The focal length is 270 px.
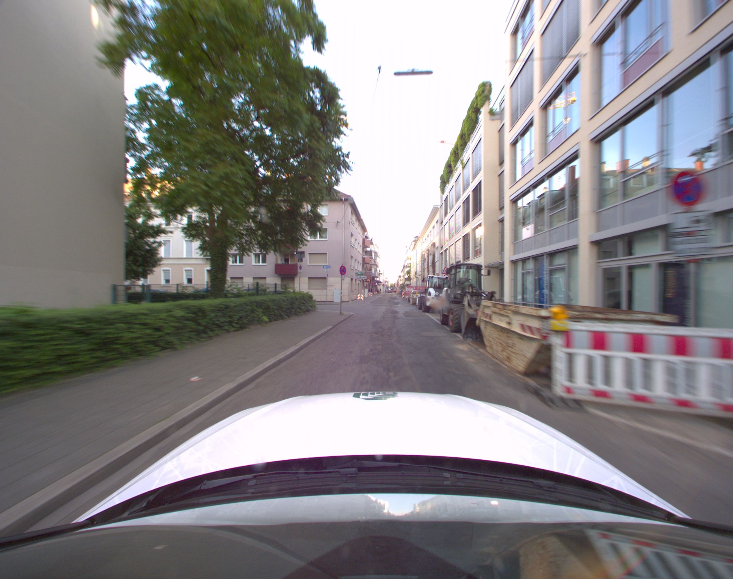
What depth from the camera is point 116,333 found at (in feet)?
16.5

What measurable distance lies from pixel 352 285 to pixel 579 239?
27.4 m

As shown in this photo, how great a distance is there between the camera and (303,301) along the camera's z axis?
52.7ft

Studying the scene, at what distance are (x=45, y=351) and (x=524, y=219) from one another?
17.2m

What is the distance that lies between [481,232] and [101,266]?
20938 millimetres

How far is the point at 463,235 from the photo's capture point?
26.0 m

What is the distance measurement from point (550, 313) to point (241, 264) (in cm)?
3309

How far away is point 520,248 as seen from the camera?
47.8ft

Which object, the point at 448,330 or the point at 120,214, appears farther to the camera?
the point at 120,214

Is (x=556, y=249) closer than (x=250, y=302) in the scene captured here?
No

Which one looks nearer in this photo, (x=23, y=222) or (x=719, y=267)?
(x=719, y=267)

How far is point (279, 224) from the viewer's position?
16051 mm

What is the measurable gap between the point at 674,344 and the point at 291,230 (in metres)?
14.0

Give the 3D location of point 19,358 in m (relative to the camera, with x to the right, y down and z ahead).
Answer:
(-4.90, 0.97, 3.82)

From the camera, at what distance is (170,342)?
20.9 ft

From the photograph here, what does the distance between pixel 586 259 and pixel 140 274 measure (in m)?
24.8

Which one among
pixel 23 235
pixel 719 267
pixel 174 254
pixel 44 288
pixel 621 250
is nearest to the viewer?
pixel 719 267

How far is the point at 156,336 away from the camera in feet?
19.3

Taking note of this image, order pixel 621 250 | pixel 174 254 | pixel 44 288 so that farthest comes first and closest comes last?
pixel 174 254, pixel 621 250, pixel 44 288

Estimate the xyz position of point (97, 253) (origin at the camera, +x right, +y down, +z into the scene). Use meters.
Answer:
(-9.89, -1.21, 9.89)

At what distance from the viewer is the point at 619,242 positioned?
8.19m

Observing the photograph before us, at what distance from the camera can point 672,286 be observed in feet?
22.4

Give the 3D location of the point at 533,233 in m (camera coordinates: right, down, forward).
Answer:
(7.75, -2.57, 13.11)
